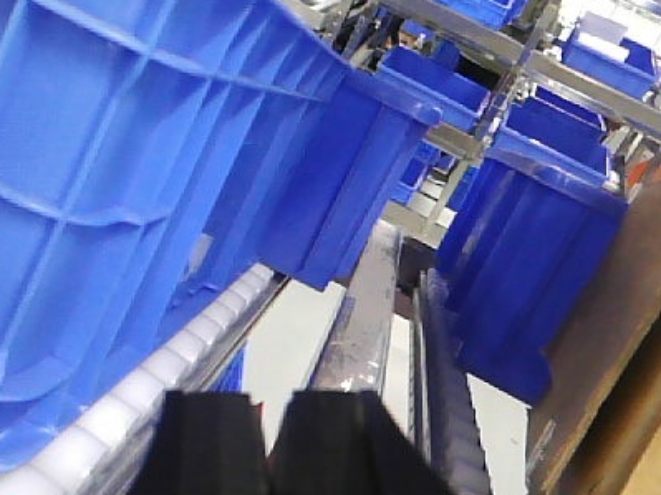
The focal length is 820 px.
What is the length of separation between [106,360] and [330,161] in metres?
0.315

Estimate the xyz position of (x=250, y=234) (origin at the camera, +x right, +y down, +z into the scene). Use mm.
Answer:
(-50, -8, 515)

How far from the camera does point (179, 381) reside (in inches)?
15.45

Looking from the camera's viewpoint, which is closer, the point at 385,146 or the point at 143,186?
the point at 143,186

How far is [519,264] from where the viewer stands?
1.978 ft

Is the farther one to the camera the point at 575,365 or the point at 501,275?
the point at 501,275

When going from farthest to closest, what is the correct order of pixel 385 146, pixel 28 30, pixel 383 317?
pixel 385 146 → pixel 383 317 → pixel 28 30

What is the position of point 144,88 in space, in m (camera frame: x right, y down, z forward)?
(-0.047, -0.041, 0.205)

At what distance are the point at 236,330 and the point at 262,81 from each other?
225 millimetres

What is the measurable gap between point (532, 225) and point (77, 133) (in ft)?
1.461

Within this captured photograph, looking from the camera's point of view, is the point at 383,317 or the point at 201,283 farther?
the point at 383,317

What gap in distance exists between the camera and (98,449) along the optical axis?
288 mm

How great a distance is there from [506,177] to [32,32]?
524mm

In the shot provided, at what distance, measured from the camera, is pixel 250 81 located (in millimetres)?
284

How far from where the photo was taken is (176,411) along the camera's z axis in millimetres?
105

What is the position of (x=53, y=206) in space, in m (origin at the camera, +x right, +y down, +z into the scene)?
(-0.070, -0.011, 0.205)

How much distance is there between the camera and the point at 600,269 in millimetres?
562

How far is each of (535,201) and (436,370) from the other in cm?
14.2

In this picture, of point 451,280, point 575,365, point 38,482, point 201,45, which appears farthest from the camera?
point 451,280

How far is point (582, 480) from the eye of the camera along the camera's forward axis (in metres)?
0.333

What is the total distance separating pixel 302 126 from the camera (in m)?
0.495

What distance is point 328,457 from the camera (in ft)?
0.322

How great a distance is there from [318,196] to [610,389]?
31.3 cm
